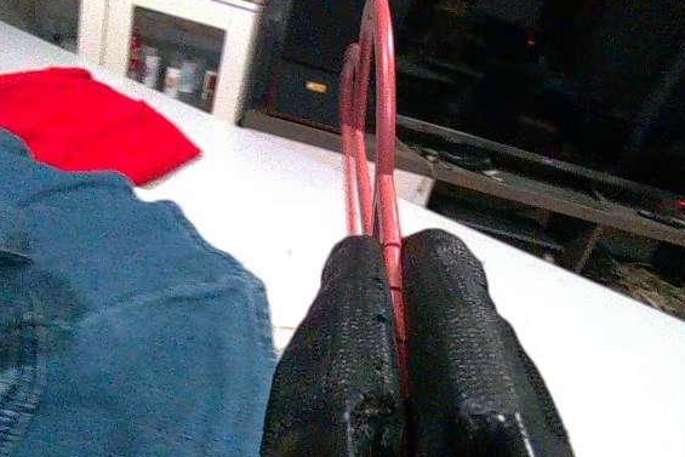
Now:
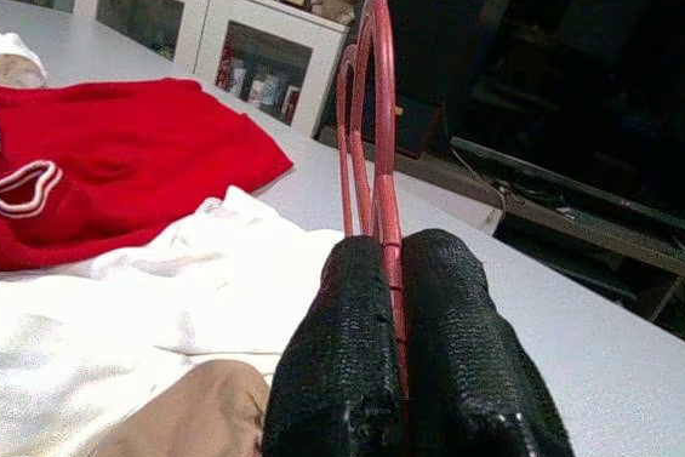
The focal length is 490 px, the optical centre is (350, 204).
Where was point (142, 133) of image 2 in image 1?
[21, 129]
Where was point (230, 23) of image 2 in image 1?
[136, 8]
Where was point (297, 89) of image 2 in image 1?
[214, 73]
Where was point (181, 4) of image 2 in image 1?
out of view
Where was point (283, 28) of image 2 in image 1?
[193, 11]
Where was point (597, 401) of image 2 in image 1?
hidden
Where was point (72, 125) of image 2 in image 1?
out of view
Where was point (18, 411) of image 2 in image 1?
out of view
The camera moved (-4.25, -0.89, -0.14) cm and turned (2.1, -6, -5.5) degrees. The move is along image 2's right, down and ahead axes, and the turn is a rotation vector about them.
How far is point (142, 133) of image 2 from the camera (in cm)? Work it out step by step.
In image 1: (21, 129)
Lens distortion: small
Without the rotation = (21, 129) rotated by (-2.1, 6, 5.5) degrees = (99, 124)
Parallax in x = 99 - 142 = -43 px
Pixels from centre = 99 - 350 = -251 px
Depth = (focal length * move right - pixels from centre * move ahead) / parallax = (490 * (-4.25) - (-251) * (-0.14)) / (-43) = (-2082.5 - 35.14) / (-43) = -2117.64 / (-43) = 49.2 cm
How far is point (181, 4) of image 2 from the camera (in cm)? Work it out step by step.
In image 1: out of view, so can't triangulate
Depth by eye: about 133.7 cm
